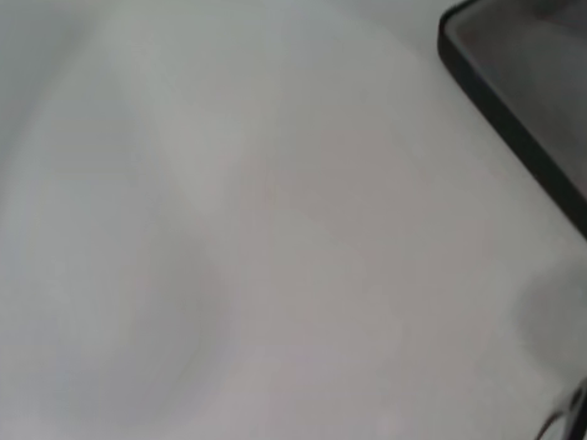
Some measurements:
is the point at x=332, y=31 further away than 20 inches from cam
Return a boolean.
false

What distance is the point at x=118, y=165 from the camera at? A rough figure will do.
10 inches

Camera distance of the point at x=140, y=120? A rough figure will do.
11 inches

Distance of the point at x=118, y=165 relative to the point at x=442, y=66? A rough figure will do.
5 inches

